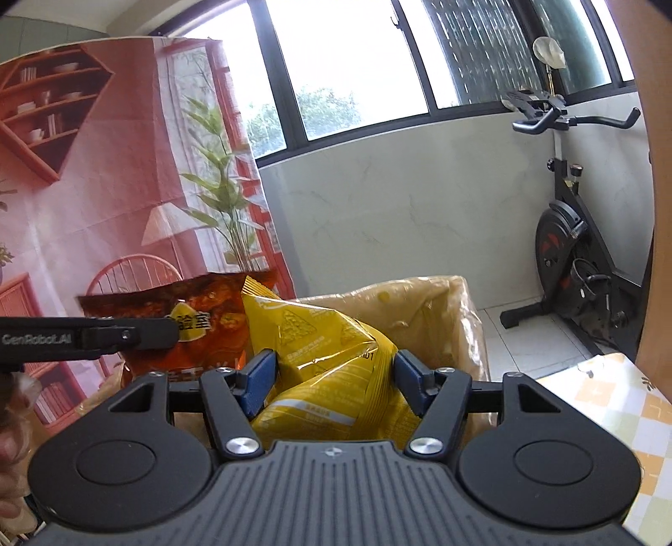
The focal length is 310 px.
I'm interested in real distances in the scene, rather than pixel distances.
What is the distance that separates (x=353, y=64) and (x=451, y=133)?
673 mm

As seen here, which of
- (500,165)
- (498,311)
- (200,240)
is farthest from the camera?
(498,311)

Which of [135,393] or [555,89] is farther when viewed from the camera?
[555,89]

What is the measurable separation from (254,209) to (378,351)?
135.3cm

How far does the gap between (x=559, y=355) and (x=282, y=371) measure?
141.9 cm

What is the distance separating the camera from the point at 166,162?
1038mm

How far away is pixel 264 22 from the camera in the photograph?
4.597 feet

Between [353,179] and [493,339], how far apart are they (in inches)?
41.79

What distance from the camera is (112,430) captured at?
5.1 centimetres

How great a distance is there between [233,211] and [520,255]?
57.81 inches

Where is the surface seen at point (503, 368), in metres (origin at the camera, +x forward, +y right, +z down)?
(1.165, 0.737, 0.394)

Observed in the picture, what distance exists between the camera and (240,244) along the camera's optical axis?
4.348ft

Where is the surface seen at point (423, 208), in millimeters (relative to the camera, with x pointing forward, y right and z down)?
(1511, 455, -346)

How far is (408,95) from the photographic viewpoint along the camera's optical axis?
1467mm

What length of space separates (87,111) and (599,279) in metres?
1.757

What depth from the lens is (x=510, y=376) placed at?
79mm

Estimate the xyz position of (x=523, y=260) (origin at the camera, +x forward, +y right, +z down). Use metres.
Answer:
(1.480, 1.039, -0.090)

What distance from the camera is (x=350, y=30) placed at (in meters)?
1.389

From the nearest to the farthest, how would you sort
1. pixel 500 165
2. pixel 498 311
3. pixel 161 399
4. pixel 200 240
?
pixel 161 399 < pixel 200 240 < pixel 500 165 < pixel 498 311

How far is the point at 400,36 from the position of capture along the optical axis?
4.478 feet

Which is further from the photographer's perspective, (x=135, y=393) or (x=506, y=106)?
(x=506, y=106)

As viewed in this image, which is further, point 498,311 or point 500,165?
point 498,311

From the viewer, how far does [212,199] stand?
120.9cm
